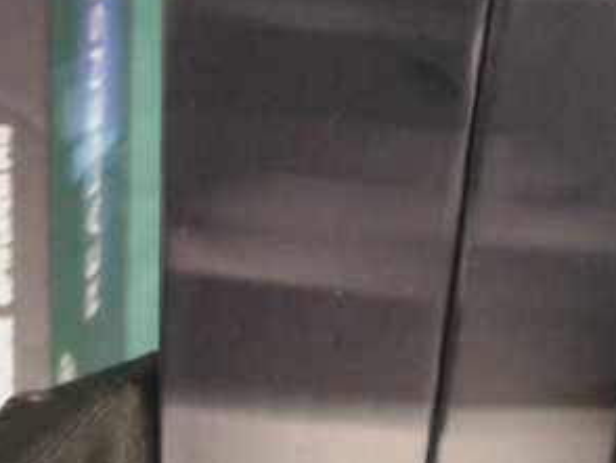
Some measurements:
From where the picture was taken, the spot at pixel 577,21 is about 12.4 cm away.
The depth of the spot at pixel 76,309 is 31.3 cm.
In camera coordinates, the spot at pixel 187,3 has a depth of 12.4 cm.
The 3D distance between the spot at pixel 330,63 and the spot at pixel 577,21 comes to 2.3 cm.
